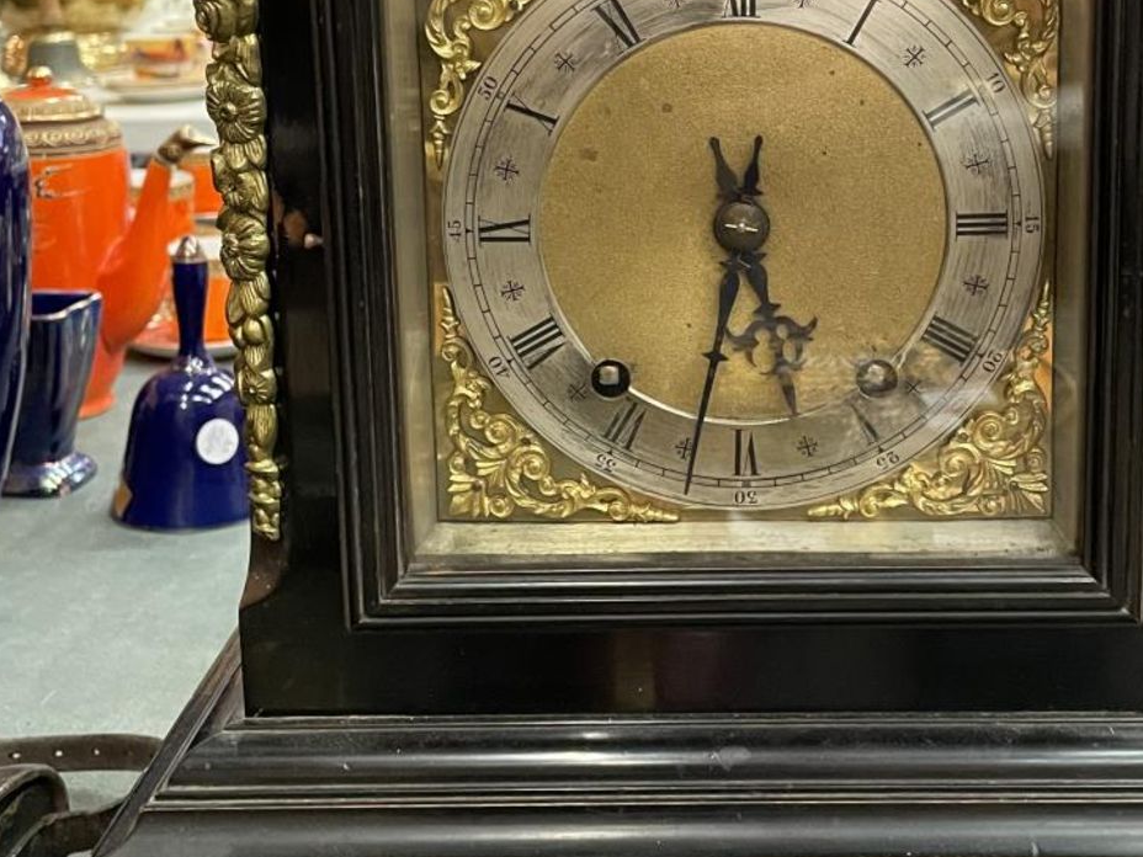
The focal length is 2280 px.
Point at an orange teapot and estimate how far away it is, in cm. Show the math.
Pixel: (101, 213)
Edges: (43, 67), (110, 400)
Span in the image = √((110 - 43)² + (400 - 67)²) = 340 px
Actual span ≈ 16.4 cm
Depth = focal length · actual span / span in the image = 2280 · 16.4 / 340 = 110.0 cm
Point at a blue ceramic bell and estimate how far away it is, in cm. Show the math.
Pixel: (186, 426)
Edges: (176, 532), (197, 241)
Span in the image = √((197 - 176)² + (532 - 241)²) = 292 px
Actual span ≈ 11.7 cm
Depth = focal length · actual span / span in the image = 2280 · 11.7 / 292 = 91.4 cm
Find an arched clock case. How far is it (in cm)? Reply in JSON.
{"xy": [734, 202], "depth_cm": 59.1}
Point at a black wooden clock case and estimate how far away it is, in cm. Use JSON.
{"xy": [749, 670], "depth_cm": 59.3}
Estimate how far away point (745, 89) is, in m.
0.59
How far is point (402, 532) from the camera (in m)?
0.59
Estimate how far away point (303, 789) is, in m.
0.57
